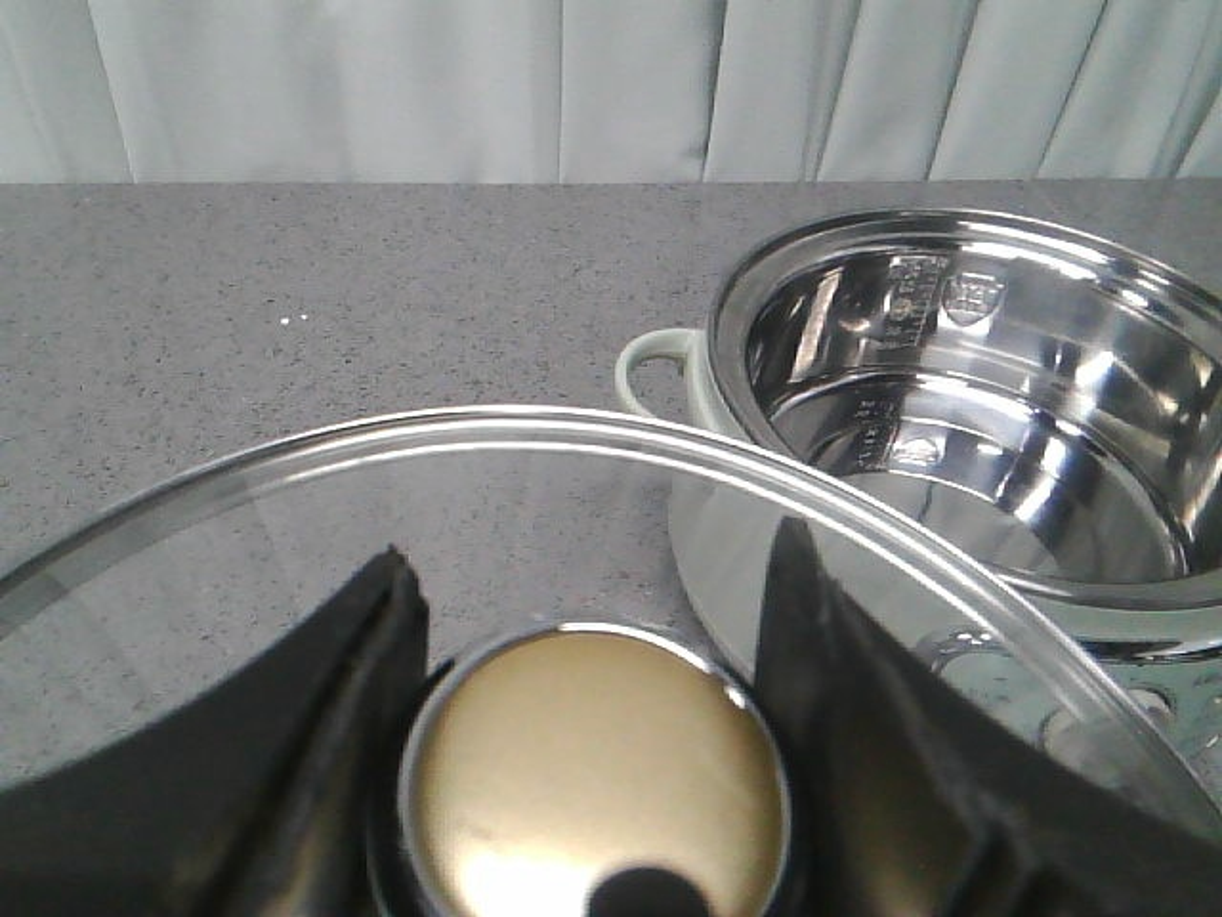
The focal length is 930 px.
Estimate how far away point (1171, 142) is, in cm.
78.4
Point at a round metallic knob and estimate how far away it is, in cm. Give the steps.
Location: (592, 768)
Opposite edges: (403, 770), (781, 770)
Size in the image = 781 − 403 = 378 px
True size ≈ 3.9 cm
Distance = focal length × true size ÷ size in the image = 930 × 3.9 ÷ 378 = 9.6 cm
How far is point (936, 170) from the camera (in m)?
0.775
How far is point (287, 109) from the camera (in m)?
0.684
